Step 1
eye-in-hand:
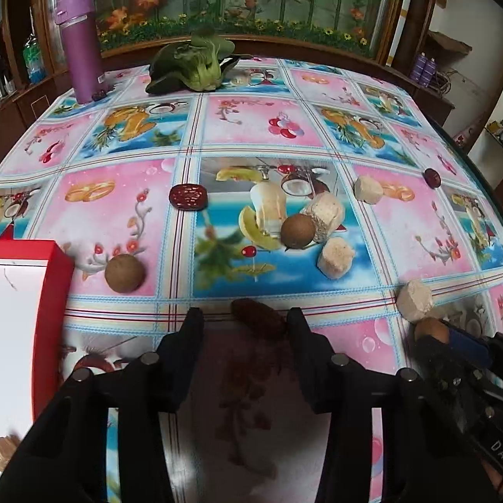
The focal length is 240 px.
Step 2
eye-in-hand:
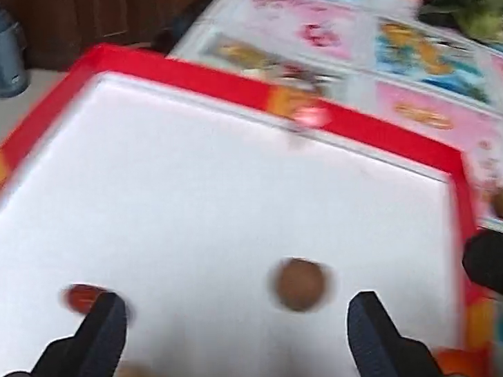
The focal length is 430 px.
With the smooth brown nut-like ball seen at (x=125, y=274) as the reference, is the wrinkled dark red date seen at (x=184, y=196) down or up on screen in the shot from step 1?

up

